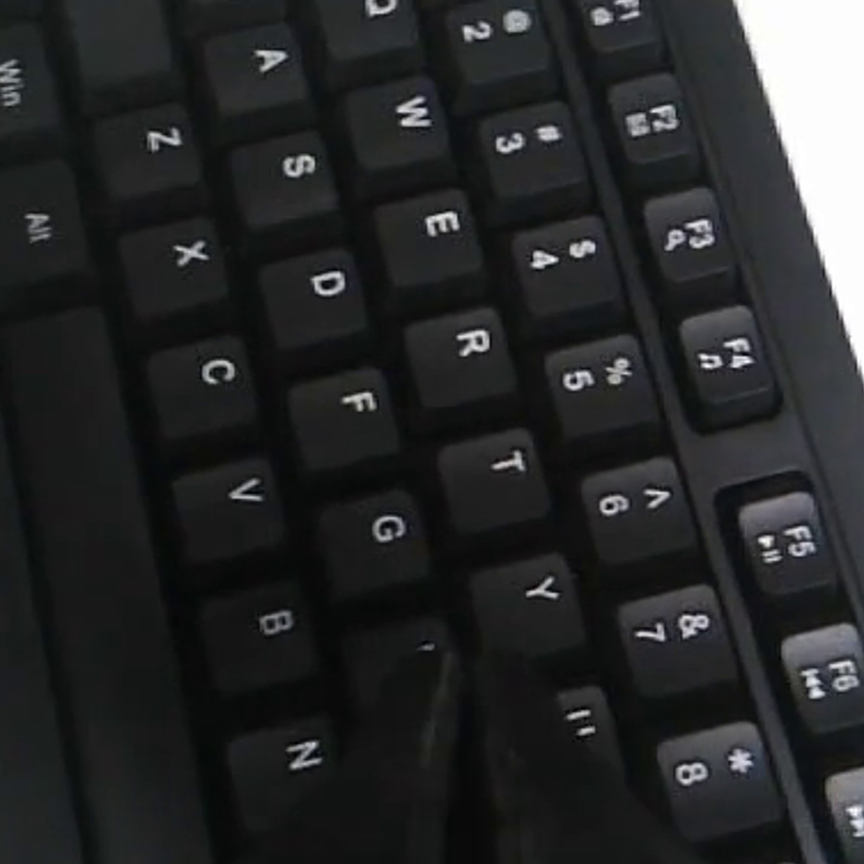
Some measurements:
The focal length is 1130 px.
Vertical direction from the tool axis to the keyboard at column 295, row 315 in wrist view - up
the keyboard forward separation from the jaw tips along the gripper's pointing direction - 6 cm
the keyboard horizontal side vs hand - left
